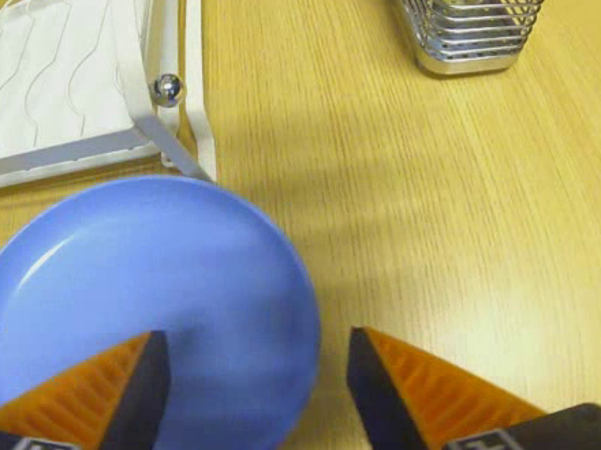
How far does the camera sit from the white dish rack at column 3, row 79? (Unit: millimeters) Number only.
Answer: 312
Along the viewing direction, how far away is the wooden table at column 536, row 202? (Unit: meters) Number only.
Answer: 0.231
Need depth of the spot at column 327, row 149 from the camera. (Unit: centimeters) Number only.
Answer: 26.2
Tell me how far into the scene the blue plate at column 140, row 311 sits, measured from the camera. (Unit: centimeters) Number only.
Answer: 23.0
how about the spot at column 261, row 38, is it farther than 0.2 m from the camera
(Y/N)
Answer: Y
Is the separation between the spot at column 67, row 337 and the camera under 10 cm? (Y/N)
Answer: N
